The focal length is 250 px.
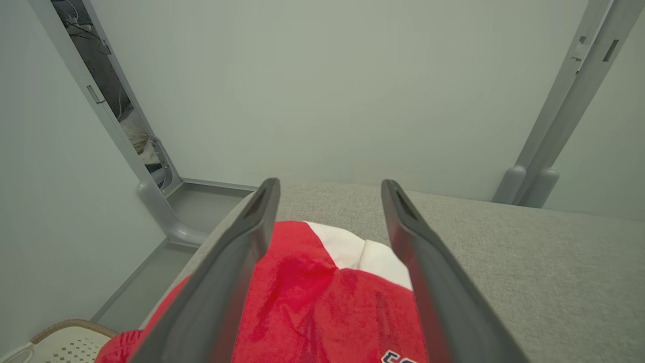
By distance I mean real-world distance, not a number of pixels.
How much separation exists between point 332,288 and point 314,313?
0.82 inches

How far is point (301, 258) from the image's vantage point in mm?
205

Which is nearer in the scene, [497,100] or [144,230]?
[497,100]

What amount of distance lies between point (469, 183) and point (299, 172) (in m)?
0.437

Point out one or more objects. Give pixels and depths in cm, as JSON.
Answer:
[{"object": "garment", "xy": [322, 302], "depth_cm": 17.1}, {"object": "pale perforated basket", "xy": [61, 343], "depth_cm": 38.5}]

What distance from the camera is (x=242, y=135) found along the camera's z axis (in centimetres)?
67.3

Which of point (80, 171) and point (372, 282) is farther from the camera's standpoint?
point (80, 171)

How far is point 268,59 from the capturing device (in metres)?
0.524

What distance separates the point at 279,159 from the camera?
69.2 centimetres

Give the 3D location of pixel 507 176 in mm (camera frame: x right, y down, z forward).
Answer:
(416, 5, 542)

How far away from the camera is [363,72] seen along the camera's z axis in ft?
1.614

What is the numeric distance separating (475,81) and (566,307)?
0.396 metres

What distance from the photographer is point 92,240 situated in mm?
453

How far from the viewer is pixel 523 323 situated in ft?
0.573

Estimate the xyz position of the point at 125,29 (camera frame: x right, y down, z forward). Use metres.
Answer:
(-0.468, -0.343, 0.559)

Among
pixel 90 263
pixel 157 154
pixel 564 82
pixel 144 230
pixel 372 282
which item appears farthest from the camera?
pixel 157 154

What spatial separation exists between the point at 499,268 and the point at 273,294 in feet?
0.640

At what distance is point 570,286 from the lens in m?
0.193
